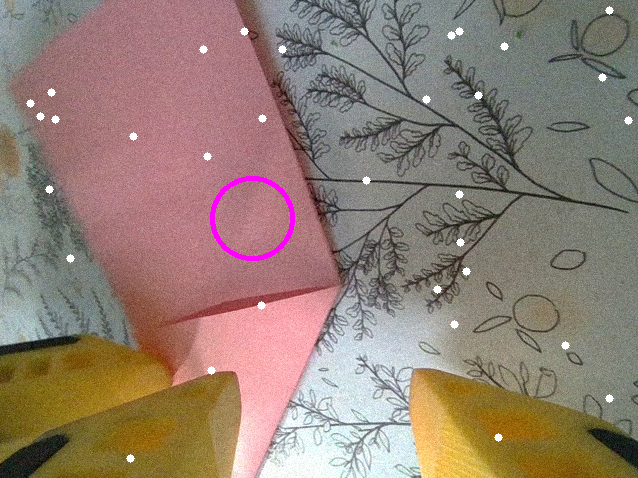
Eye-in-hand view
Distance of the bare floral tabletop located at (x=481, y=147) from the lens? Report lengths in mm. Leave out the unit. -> 85
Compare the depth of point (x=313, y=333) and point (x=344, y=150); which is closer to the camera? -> point (x=344, y=150)
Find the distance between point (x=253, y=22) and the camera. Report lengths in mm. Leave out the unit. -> 111
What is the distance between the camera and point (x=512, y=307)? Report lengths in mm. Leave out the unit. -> 89
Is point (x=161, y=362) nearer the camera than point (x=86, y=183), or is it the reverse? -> point (x=161, y=362)
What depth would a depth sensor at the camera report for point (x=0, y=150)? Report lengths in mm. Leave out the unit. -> 235
